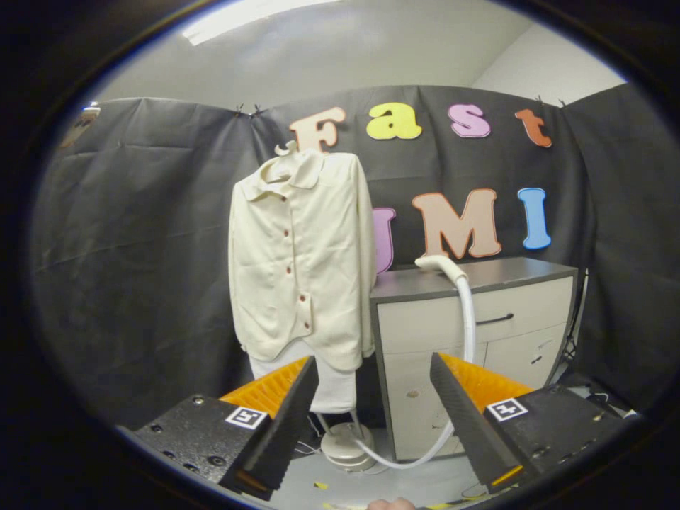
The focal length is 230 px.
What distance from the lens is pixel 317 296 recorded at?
535 mm

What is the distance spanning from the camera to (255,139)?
910mm

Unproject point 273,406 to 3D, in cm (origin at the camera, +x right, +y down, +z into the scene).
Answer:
(-3.6, 8.2, 8.6)

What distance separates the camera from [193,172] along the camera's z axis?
0.685m

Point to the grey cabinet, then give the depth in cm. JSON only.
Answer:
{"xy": [525, 273], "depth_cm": 42.7}

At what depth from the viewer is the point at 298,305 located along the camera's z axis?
0.542 meters

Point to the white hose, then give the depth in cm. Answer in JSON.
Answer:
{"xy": [467, 322], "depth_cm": 39.0}

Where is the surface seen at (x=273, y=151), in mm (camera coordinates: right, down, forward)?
(-309, -520, 910)

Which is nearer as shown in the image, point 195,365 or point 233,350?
point 195,365

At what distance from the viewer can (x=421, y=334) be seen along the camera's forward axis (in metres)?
0.453

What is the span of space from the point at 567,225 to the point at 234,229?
4.312 ft

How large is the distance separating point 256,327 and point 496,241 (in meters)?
0.913

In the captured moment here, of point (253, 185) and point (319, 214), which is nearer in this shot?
point (319, 214)

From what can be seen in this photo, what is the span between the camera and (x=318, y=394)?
51.4 centimetres

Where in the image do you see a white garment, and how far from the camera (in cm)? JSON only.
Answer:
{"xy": [335, 386], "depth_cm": 49.4}

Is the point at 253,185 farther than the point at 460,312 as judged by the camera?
Yes

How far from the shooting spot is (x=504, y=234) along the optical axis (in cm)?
75.0

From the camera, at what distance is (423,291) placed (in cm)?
45.2

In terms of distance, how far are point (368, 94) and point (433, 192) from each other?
623 millimetres

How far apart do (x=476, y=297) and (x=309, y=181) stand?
19.35 inches
